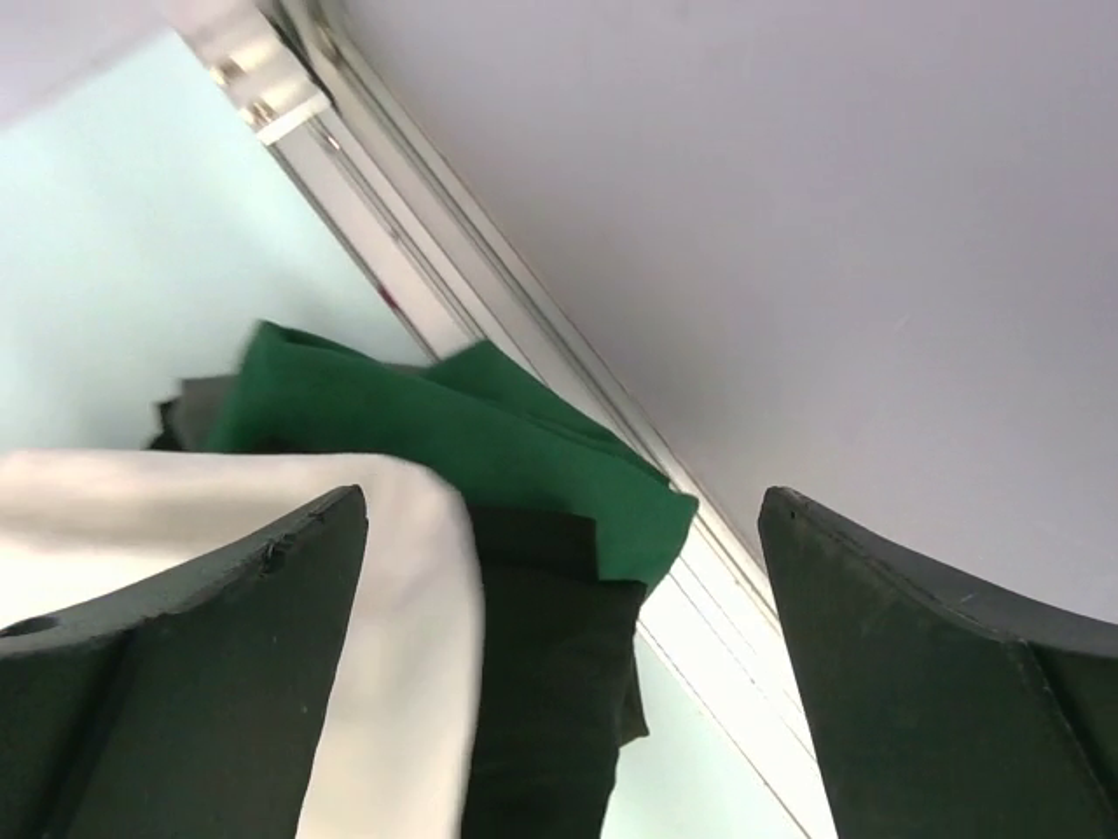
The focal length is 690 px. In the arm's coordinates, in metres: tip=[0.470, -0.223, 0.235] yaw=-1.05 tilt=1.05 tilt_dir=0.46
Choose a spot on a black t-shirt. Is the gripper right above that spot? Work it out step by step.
Black t-shirt: pixel (540, 665)
Where the gripper would land: (536, 516)
Gap right in the image ≈ 0.000 m
Gap up in the image ≈ -0.056 m
Image right, in the arm's axes = (cos(yaw), sin(yaw)) = (cos(-1.05), sin(-1.05)) = (0.498, -0.867)
Image up, in the arm's axes = (-sin(yaw), cos(yaw)) = (0.867, 0.498)
Move = gap right · image right + gap up · image up = 0.000 · (0.498, -0.867) + (-0.056) · (0.867, 0.498) = (-0.049, -0.028) m
New position = tip + move = (0.470, -0.223) + (-0.049, -0.028) = (0.421, -0.251) m
Distance to move = √((-0.049)² + (-0.028)²) = 0.056 m
Lined up (within 0.02 m)? 0.056 ≥ 0.02, so no
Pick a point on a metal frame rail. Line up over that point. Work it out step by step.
Metal frame rail: pixel (524, 332)
Where the gripper would land: (536, 516)
Gap right in the image ≈ -0.001 m
Gap up in the image ≈ 0.110 m
Image right, in the arm's axes = (cos(yaw), sin(yaw)) = (cos(-1.05), sin(-1.05)) = (0.498, -0.867)
Image up, in the arm's axes = (-sin(yaw), cos(yaw)) = (0.867, 0.498)
Move = gap right · image right + gap up · image up = -0.001 · (0.498, -0.867) + 0.110 · (0.867, 0.498) = (0.095, 0.056) m
New position = tip + move = (0.470, -0.223) + (0.095, 0.056) = (0.565, -0.167) m
Distance to move = √(0.095² + 0.056²) = 0.110 m
Lined up before moving (within 0.02 m)? 0.110 ≥ 0.02, so no
